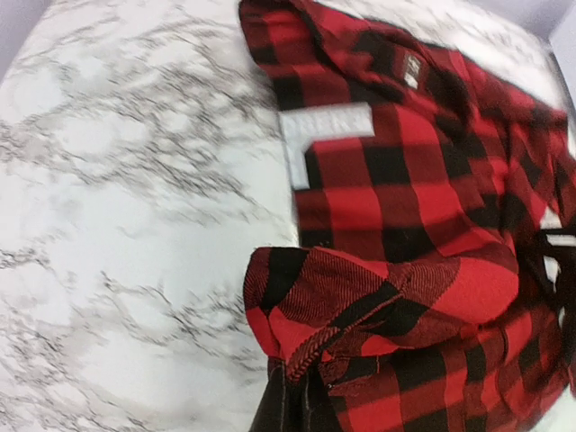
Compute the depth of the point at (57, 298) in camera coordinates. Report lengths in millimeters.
Somewhere near 198 millimeters.
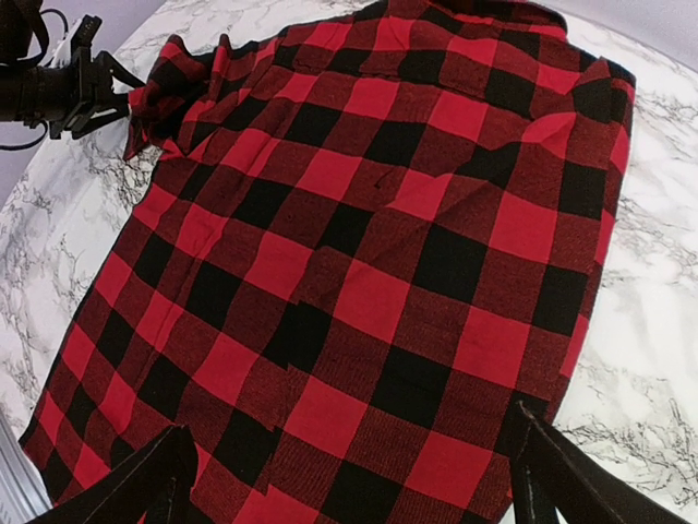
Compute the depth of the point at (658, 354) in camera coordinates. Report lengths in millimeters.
Somewhere near 177 millimeters.
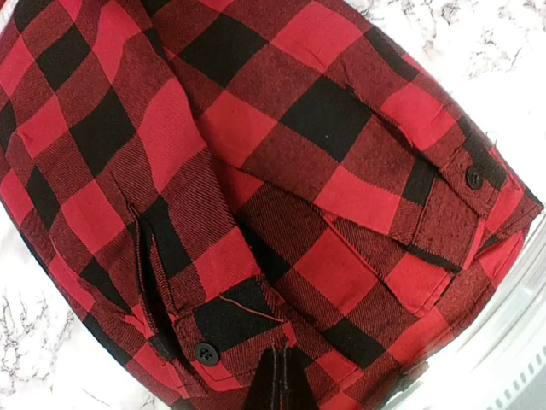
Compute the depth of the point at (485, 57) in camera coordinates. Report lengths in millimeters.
Somewhere near 152 millimeters.
